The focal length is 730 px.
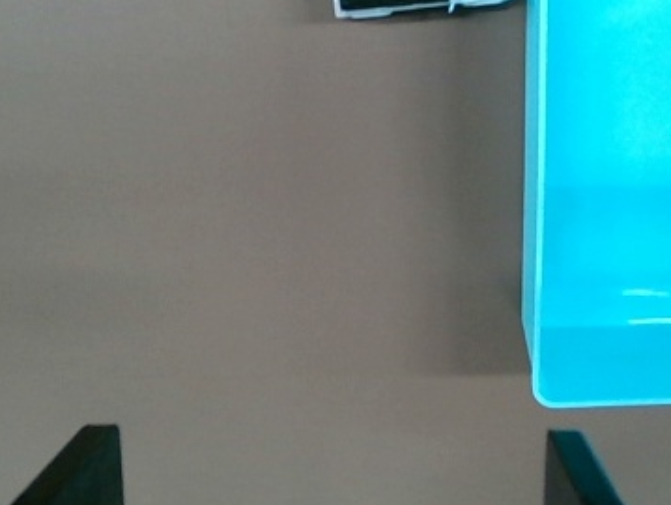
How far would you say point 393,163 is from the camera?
52.8 centimetres

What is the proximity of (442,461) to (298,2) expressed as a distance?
37.6 centimetres

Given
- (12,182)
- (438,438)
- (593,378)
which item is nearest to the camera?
(593,378)

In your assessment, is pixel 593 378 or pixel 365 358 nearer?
pixel 593 378

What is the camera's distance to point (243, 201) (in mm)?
546

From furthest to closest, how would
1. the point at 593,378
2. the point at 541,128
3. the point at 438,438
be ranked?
the point at 438,438 > the point at 593,378 > the point at 541,128

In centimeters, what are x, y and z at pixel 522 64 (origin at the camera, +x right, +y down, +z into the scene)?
(13.3, -13.4, 49.9)

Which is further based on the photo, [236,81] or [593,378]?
[236,81]

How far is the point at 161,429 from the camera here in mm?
611

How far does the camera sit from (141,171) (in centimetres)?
54.5

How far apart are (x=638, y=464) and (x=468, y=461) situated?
13.8 centimetres

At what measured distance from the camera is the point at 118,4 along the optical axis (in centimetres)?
50.9

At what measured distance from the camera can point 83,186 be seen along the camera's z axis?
55.3 cm

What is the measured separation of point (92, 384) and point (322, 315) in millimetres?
195

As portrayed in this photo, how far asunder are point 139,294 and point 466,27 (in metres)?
0.319

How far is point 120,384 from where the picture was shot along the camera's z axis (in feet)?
1.974

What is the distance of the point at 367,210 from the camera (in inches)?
21.27

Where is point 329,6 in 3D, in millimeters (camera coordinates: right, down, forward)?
(-4, -173, 499)

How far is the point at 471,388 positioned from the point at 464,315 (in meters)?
0.062

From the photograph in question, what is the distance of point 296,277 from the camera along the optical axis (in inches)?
22.10

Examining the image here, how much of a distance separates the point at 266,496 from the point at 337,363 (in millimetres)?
135

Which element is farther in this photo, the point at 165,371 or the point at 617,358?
the point at 165,371

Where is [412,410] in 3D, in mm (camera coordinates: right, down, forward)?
(62, 125, 588)
